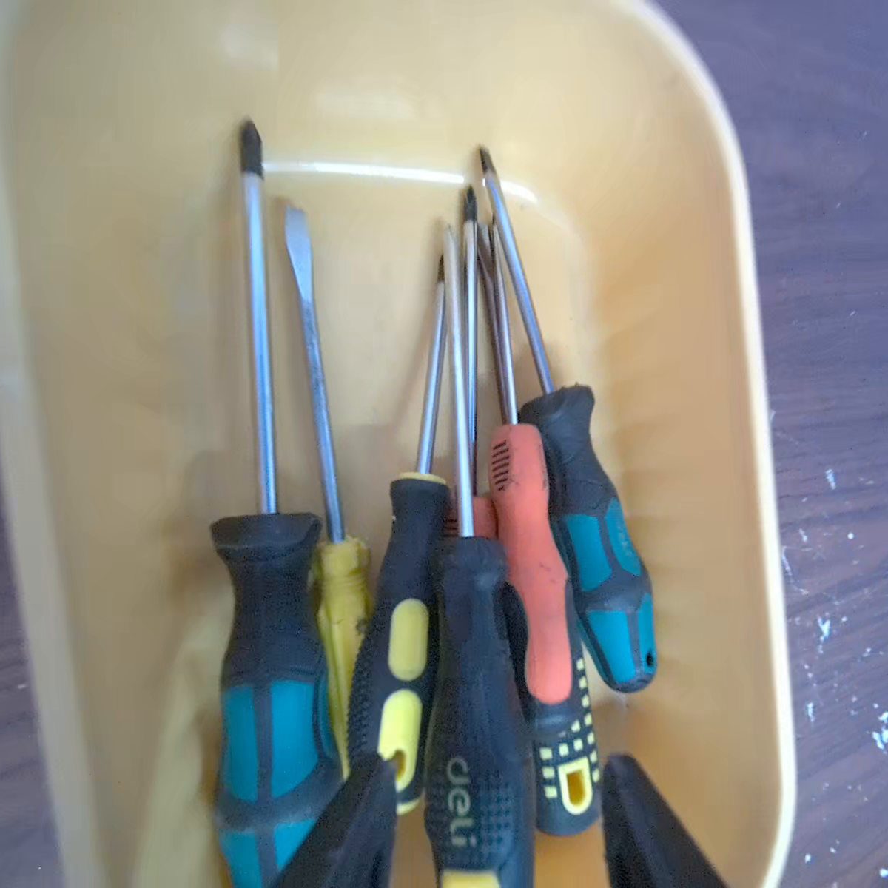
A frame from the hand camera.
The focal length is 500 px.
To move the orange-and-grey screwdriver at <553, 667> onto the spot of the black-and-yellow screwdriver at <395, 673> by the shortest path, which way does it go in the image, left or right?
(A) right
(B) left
B
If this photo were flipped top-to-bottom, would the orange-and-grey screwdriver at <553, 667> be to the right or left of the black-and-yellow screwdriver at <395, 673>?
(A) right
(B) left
A
